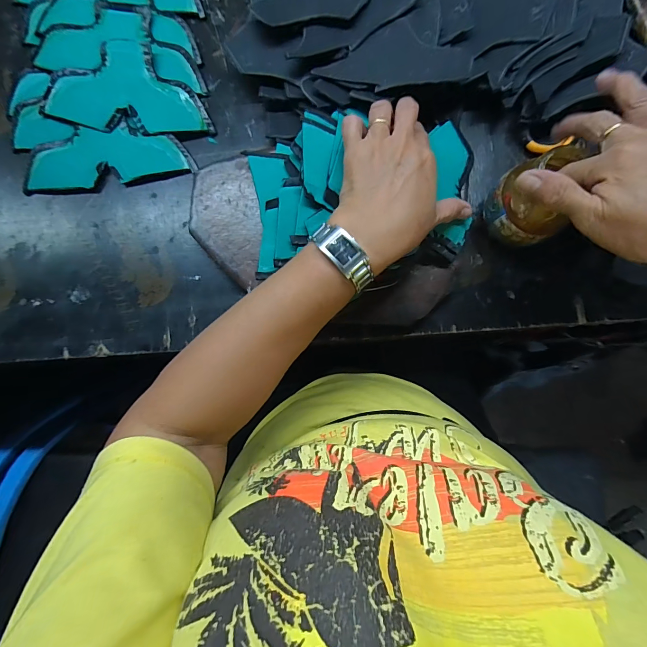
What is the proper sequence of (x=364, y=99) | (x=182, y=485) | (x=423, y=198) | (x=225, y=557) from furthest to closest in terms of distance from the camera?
(x=364, y=99)
(x=423, y=198)
(x=182, y=485)
(x=225, y=557)

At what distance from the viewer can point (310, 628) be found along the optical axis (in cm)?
14.7

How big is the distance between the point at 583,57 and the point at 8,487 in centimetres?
93.7

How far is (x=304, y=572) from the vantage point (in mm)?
167

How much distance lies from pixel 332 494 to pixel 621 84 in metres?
0.361

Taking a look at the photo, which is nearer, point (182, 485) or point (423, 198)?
point (182, 485)

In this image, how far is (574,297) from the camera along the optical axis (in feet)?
1.141

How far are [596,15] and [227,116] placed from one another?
0.378m

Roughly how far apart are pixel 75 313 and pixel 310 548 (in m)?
0.328

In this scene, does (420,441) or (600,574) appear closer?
(600,574)

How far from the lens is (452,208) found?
0.295m

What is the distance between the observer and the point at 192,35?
1.207 feet

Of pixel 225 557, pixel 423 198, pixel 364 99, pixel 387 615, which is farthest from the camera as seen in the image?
pixel 364 99

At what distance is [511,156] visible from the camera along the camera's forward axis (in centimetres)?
36.0

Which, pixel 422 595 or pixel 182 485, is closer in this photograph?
pixel 422 595

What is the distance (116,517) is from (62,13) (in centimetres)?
48.5

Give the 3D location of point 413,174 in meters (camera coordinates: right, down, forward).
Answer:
(0.067, -0.111, 0.251)

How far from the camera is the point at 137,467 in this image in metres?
0.207

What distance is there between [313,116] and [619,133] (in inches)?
9.22

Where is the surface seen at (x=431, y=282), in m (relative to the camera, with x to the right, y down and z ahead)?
(0.106, -0.040, 0.332)

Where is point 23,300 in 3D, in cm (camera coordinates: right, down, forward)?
(-31.1, -2.4, 35.1)

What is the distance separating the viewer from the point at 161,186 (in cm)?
36.0

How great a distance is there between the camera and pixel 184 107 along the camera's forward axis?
1.151ft
